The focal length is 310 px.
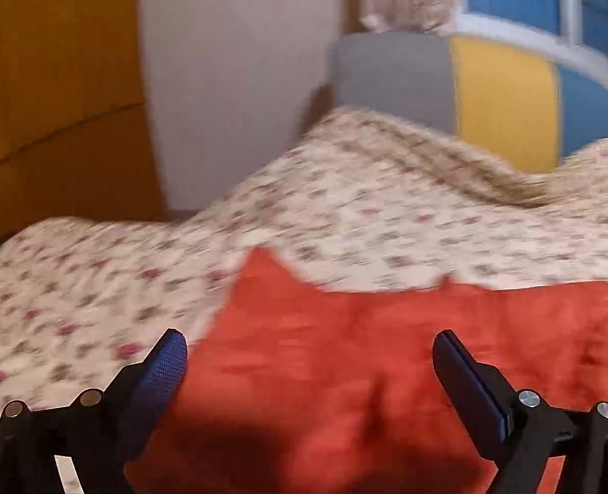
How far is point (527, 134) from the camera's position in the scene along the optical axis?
29.74 inches

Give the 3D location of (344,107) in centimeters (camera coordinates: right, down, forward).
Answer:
(12.0, -41.9, 87.4)

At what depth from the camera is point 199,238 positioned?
396 millimetres

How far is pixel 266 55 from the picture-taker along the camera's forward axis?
112.2 cm

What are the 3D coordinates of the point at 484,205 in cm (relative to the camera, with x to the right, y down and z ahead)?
(38.2, -8.9, 58.7)

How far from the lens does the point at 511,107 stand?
0.746m

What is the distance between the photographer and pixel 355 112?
2.809 feet

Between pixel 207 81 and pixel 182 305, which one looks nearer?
pixel 182 305

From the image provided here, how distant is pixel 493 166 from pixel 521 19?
37.95 inches

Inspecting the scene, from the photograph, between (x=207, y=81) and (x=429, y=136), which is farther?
(x=207, y=81)

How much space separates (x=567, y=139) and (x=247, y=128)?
4.222 feet

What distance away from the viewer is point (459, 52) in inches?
29.42

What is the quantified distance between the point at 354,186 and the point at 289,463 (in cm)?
56.5

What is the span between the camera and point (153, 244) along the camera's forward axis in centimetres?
38.9

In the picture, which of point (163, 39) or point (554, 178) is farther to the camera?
point (163, 39)

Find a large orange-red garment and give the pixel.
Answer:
[336,416]

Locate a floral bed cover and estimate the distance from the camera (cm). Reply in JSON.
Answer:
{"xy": [361, 203], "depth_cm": 57.7}

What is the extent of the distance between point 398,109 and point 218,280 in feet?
2.537

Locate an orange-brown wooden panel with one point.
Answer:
[6, 60]

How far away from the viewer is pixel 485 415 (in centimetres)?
6.7
